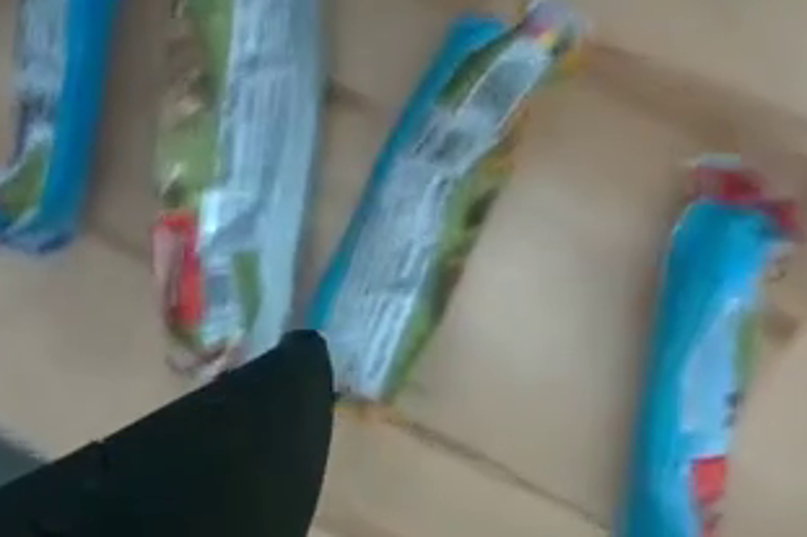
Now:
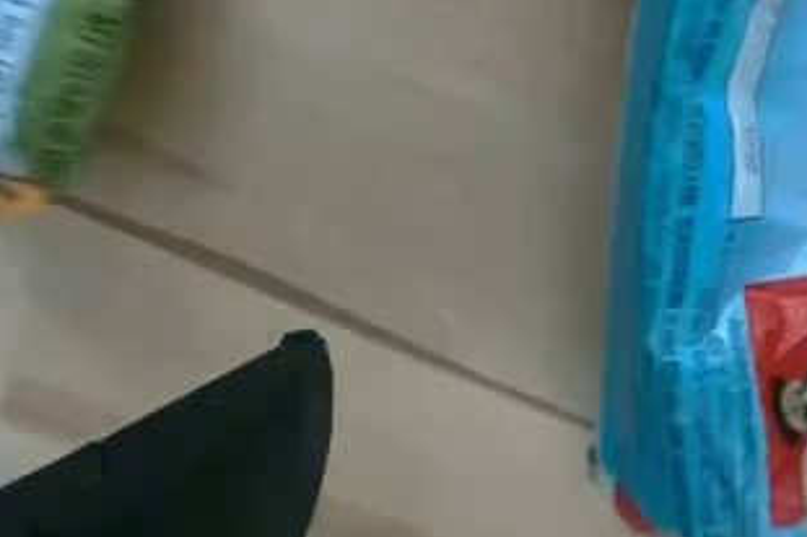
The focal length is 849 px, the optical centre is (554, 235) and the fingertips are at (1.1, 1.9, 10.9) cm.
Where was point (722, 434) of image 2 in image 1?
[679, 524]
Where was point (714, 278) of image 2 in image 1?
[677, 456]
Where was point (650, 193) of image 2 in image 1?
[651, 418]
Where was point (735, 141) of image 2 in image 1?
[685, 397]
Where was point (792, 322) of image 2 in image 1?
[710, 476]
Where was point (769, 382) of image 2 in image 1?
[700, 501]
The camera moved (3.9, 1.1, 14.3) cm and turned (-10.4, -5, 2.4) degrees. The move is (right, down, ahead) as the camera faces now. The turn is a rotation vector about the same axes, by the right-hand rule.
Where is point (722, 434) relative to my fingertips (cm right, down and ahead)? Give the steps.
Same point in image 1: (679, 524)
Lens distortion: small
Without the rotation = (679, 524) rotated by (10.4, 5, -2.4) degrees = (758, 357)
Parallax in y = 357 - 434 = -77 px
Pixels from centre = 357 - 235 = 122 px
Depth = (focal length * move down - pixels from centre * move ahead) / parallax = (849 * 1.1 - 122 * 14.3) / (-77) = (933.9 - 1744.6) / (-77) = -810.7 / (-77) = 10.5 cm
Right of the camera = (x - centre x) * depth / focal length = (722 - 554) * 10.5 / 849 = 2.1 cm
Down from the camera = (y - centre y) * depth / focal length = (434 - 235) * 10.5 / 849 = 2.5 cm
Offset = (right, down, depth) - fingertips = (2.1, 2.5, 10.5) - (1.1, 1.9, 10.9) = (1.0, 0.6, -0.4) cm
If I closed now, would that point be between the fingertips? yes
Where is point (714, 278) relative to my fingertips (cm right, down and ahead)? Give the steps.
Same point in image 1: (677, 456)
Lens distortion: too large to triangulate
Depth ~ 9.9 cm
Right of the camera = (x - centre x) * depth / focal length = (714 - 554) * 9.9 / 849 = 1.9 cm
Down from the camera = (y - centre y) * depth / focal length = (278 - 235) * 9.9 / 849 = 0.5 cm
Offset = (right, down, depth) - fingertips = (1.9, 0.5, 9.9) - (1.1, 1.9, 10.9) = (0.8, -1.4, -1.0) cm
If I closed now, would that point be between the fingertips? maybe
